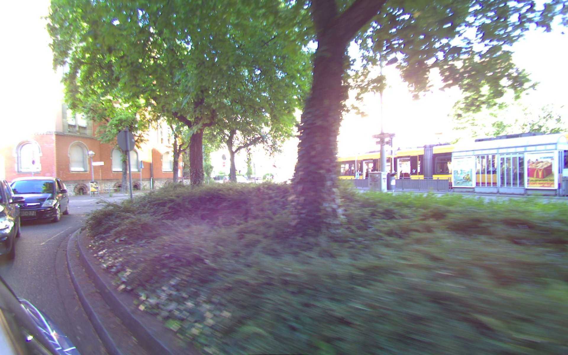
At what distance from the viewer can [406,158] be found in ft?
81.9

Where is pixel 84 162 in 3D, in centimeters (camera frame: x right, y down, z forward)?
(-1806, -122, 2737)

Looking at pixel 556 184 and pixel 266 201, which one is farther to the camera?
pixel 556 184

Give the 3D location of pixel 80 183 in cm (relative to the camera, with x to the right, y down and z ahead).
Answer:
(-1800, 64, 2660)

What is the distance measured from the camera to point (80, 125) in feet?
89.1

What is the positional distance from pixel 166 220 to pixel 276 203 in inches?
96.8

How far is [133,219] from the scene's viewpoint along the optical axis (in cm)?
534

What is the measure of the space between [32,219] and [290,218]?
9.03 meters

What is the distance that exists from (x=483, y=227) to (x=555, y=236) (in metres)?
0.67

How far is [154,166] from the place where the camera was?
35.0 metres

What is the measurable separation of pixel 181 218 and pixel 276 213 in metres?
2.06

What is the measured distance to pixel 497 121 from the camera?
36.5 m

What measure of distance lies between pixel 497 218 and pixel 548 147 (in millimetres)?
15270

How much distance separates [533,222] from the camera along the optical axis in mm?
3685

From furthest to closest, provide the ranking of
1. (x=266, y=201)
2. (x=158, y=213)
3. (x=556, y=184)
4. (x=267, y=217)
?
1. (x=556, y=184)
2. (x=266, y=201)
3. (x=158, y=213)
4. (x=267, y=217)

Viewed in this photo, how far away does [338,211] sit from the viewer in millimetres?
4364

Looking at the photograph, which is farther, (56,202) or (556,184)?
(556,184)

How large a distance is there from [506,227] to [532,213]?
22.4 inches

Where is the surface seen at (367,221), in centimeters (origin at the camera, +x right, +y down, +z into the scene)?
(165, 83, 553)

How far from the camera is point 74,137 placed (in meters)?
26.2

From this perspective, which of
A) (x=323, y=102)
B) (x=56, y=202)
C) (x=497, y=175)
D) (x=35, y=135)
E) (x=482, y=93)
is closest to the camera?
(x=323, y=102)

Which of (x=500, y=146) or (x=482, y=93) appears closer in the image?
(x=482, y=93)

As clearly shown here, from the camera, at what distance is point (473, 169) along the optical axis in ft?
58.0
